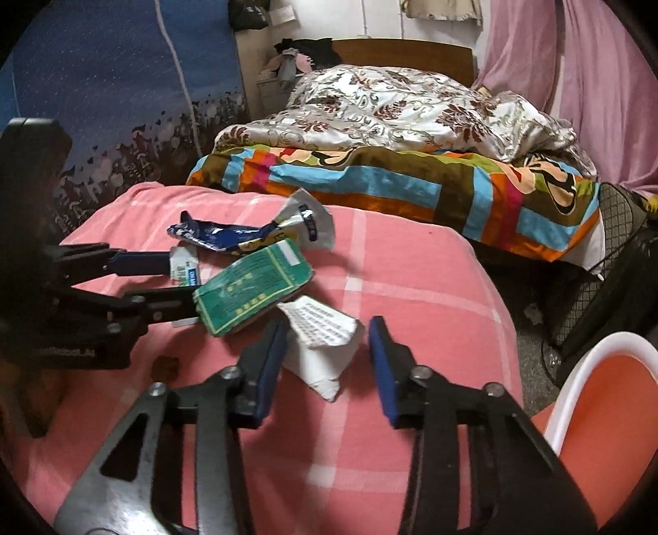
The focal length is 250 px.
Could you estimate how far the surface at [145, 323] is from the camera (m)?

Depth: 0.099 m.

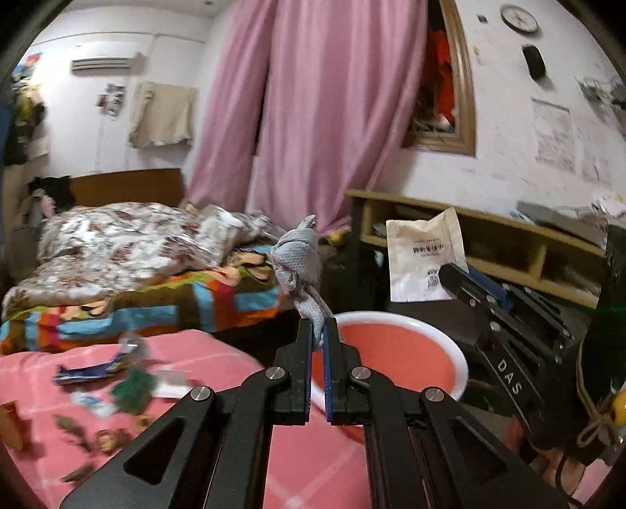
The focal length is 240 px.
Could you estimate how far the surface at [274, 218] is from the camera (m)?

Depth: 1.457 m.

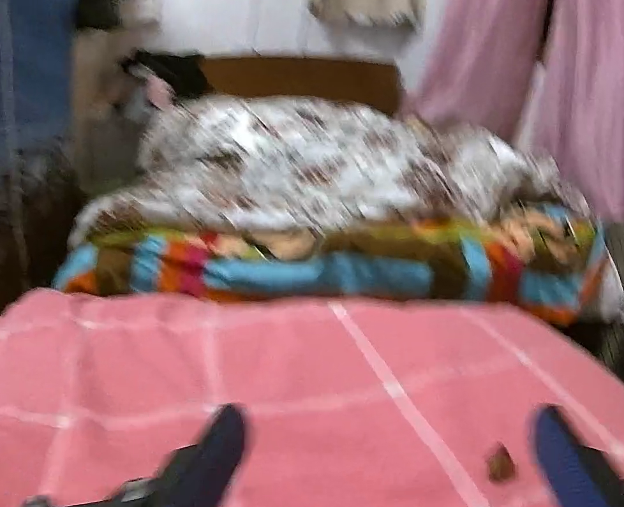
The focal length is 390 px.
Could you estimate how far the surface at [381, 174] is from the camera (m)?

Depth: 0.906 m.

